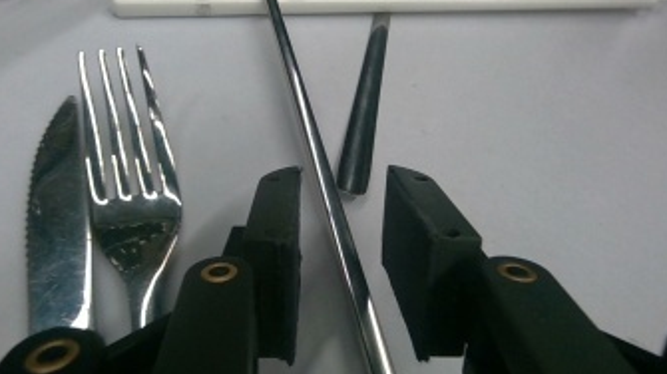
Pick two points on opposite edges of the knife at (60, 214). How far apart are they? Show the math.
True span ~ 1.6 cm
Edges: (26, 214), (88, 214)
Span in the image = 88 - 26 = 62 px
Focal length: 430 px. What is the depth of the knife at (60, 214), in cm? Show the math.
Distance from the camera = focal length * true span / span in the image = 430 * 1.6 / 62 = 11.1 cm
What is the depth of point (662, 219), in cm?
15.3
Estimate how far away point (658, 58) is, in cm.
19.8
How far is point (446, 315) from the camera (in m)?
0.075
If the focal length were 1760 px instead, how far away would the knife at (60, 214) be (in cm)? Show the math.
Distance from the camera = focal length * true span / span in the image = 1760 * 1.6 / 62 = 45.4 cm
